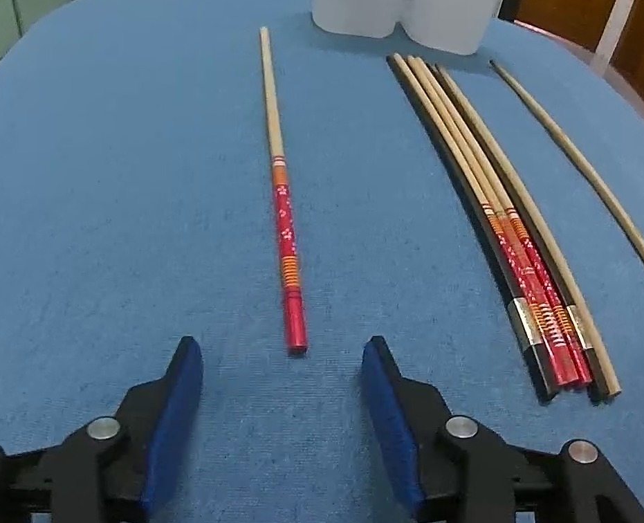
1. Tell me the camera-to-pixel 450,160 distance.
I'd estimate 199 mm.
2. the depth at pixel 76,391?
Maybe 107 mm.
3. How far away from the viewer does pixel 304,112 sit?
210 mm.
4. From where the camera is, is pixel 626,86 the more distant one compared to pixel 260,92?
Yep.
